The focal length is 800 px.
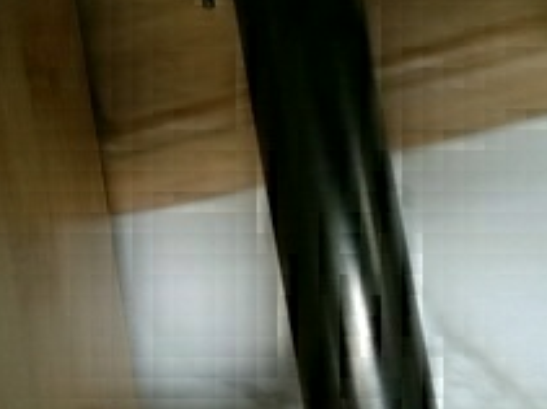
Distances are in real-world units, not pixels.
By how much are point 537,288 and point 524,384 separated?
26mm

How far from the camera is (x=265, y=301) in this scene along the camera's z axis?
0.712ft

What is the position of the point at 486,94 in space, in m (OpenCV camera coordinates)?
(0.053, -0.028, 0.201)

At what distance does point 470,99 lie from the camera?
0.660 feet

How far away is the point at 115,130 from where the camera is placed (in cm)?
20.3

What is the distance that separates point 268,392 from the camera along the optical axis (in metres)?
0.217

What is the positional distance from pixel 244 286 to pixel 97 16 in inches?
3.19

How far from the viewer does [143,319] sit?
0.218m

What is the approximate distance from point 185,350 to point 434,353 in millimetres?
66

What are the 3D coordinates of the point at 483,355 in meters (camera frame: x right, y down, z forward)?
(0.056, 0.040, 0.216)

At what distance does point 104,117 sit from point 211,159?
29mm

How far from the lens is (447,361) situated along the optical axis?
21.6 centimetres

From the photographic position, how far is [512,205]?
0.216m

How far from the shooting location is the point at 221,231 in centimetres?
21.7

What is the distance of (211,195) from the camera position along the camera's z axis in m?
0.210

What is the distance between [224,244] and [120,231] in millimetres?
28

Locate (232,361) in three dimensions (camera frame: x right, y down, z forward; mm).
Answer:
(-11, 42, 217)

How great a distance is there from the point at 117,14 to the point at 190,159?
0.042 meters
